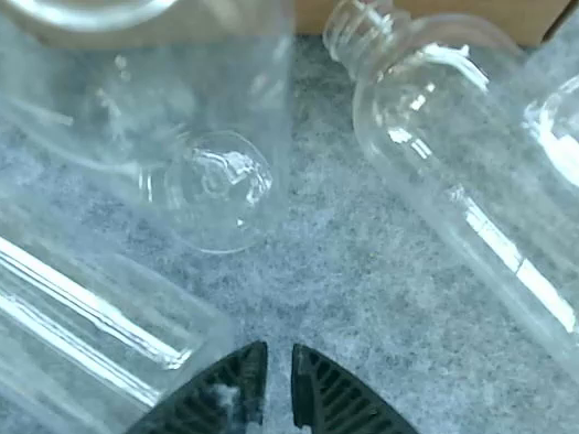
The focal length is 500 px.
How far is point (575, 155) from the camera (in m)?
0.142
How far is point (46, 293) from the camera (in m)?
0.140
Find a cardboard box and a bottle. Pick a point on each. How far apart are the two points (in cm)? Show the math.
Cardboard box: at (532, 21), depth: about 14.0 cm
Bottle: at (83, 338), depth: about 13.8 cm
Gap in the image plane: about 15.4 cm
Depth gap = 14.0 - 13.8 = 0.2 cm
Straight-line distance = sqrt(gap in the image plane^2 + depth gap^2) = sqrt(15.4^2 + 0.2^2) = 15.4 cm
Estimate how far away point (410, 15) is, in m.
0.143
